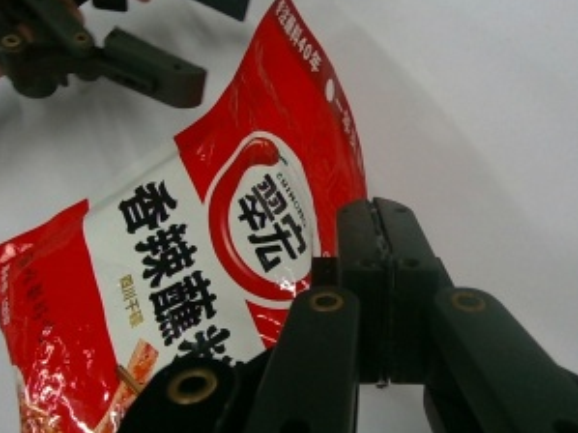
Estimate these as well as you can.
Which has the larger distance to the camera, point x=39, y=202 or the bag near x=215, y=219?
Answer:
point x=39, y=202
How far is point x=82, y=306 from where the picture was taken?
Answer:
about 201 millimetres
How much distance lies between point x=144, y=57 and the bag near x=215, y=219, point to point?
Answer:
about 74 millimetres
Estimate, in the real 3D scene, the distance from point x=520, y=288 to point x=39, y=202.
Answer:
about 262 millimetres
Along the viewing direction, how far away is point x=87, y=192?
Answer:
about 252 millimetres
What's farther from the viewpoint: point x=561, y=107 or point x=45, y=246?
Answer:
point x=45, y=246
I'm checking: point x=520, y=288 further than 70 millimetres from the camera? Answer yes or no.
Answer:
yes
